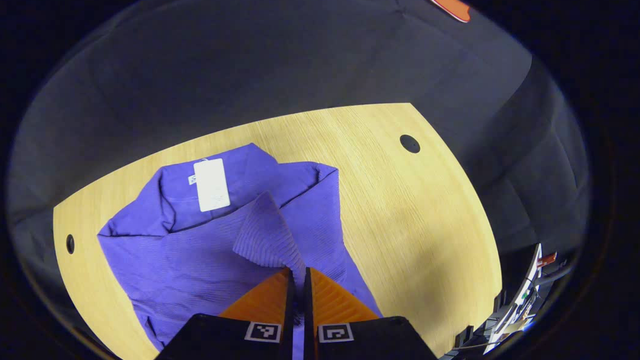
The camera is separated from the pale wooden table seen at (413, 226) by 32.3 cm.
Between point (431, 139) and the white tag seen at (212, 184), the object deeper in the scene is point (431, 139).
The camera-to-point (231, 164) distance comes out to 30.7 cm.
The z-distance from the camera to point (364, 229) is 30.4 cm.
